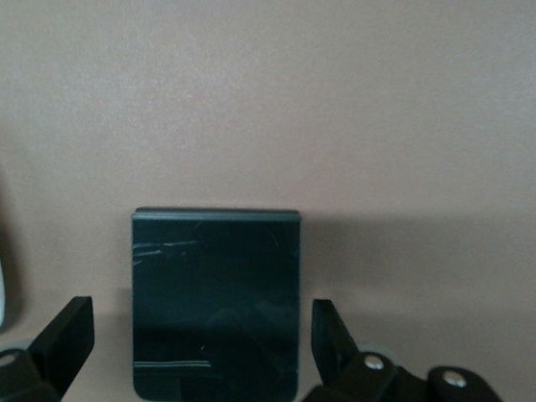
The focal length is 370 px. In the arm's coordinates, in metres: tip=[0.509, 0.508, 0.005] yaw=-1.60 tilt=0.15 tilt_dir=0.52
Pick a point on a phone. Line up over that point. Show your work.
Phone: at (216, 301)
Where the gripper would land: (205, 308)
Error right in the picture ~ 0.005 m
Error up in the picture ~ 0.003 m
Picture right, in the arm's axes = (cos(yaw), sin(yaw)) = (cos(-1.60), sin(-1.60)) = (-0.029, -1.000)
Picture up, in the arm's axes = (-sin(yaw), cos(yaw)) = (1.000, -0.029)
Move = error right * picture right + error up * picture up = 0.005 * (-0.029, -1.000) + 0.003 * (1.000, -0.029) = (0.003, -0.005) m
New position = tip + move = (0.509, 0.508) + (0.003, -0.005) = (0.512, 0.503) m
Distance to move = sqrt(0.003**2 + (-0.005)**2) = 0.006 m
Lined up before the move (within 0.02 m)? 0.006 < 0.02, so yes
